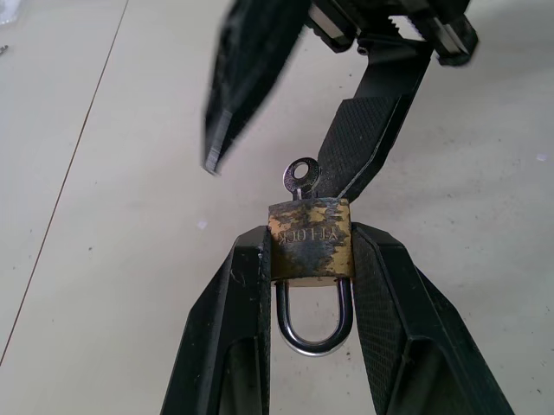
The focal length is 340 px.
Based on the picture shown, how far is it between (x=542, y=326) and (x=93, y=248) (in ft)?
0.724

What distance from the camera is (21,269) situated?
0.194m

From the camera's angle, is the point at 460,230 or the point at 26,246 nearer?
the point at 460,230

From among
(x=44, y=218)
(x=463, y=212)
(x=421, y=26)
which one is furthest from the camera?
(x=44, y=218)

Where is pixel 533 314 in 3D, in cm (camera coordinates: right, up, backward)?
(10.5, -4.3, -13.8)

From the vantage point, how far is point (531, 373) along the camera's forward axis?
12.6cm

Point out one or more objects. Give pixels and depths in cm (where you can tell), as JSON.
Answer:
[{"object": "brass padlock", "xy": [310, 238], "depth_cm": 9.0}, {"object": "small silvery key", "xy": [300, 176]}]

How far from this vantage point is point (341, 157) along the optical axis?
0.359 feet

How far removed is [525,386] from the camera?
0.408 ft

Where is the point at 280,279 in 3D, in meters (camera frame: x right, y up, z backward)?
(0.001, -0.019, -0.091)

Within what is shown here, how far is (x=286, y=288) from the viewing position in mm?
94

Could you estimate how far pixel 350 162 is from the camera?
108 millimetres

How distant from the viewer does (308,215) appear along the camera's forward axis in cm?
9.2

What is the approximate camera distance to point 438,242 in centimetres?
16.3

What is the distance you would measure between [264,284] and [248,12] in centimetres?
6.4

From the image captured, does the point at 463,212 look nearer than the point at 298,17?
No

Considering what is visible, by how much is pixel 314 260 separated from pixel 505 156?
0.505 feet
